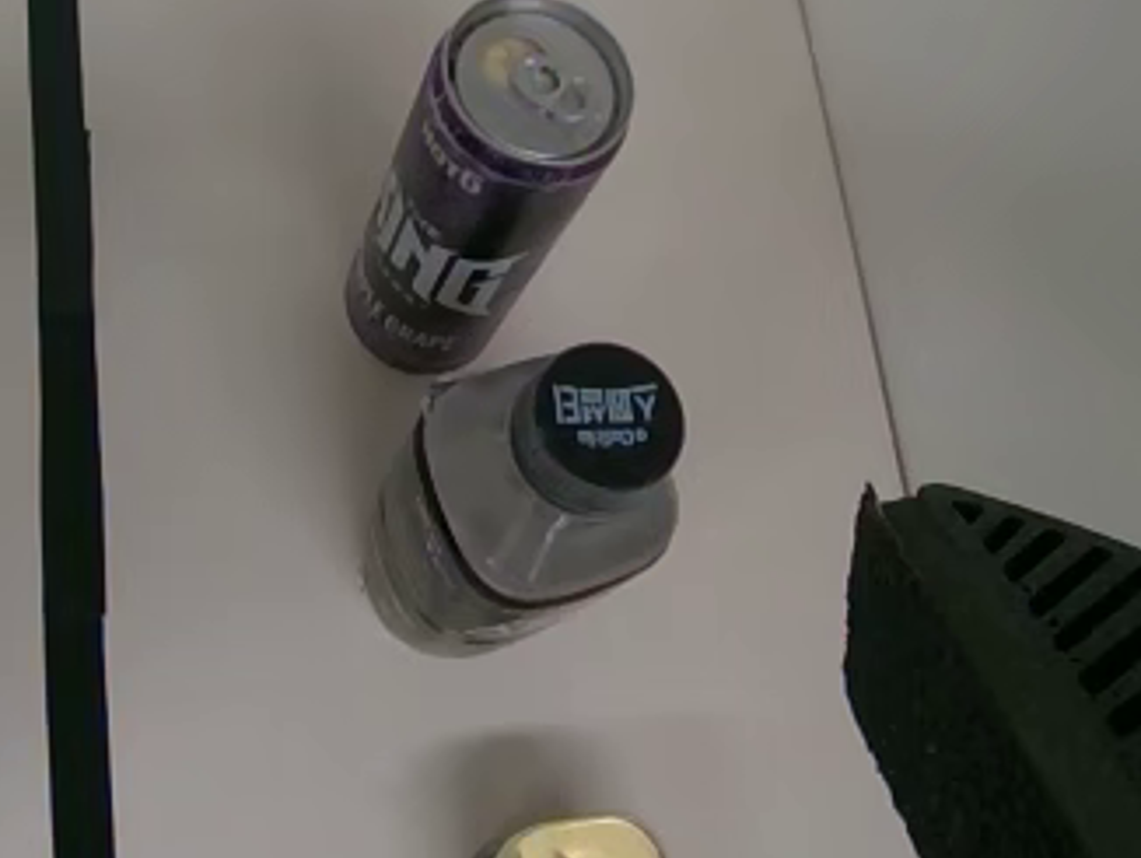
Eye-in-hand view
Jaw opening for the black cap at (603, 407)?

4 cm wide.

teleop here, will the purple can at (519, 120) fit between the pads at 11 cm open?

yes

